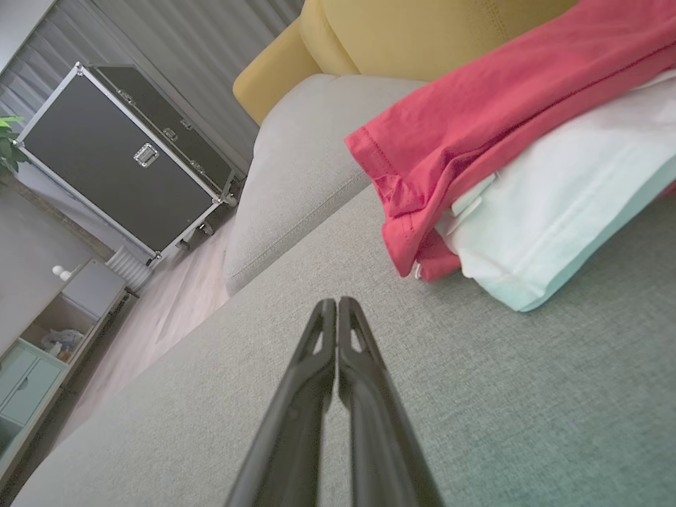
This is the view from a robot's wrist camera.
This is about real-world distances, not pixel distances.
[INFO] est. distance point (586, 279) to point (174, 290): 8.0 ft.
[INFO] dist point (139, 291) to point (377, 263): 11.1 ft.
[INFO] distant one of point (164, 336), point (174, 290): Point (174, 290).
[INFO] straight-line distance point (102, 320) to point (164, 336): 3.5 ft.
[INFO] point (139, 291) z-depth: 10.1 ft.
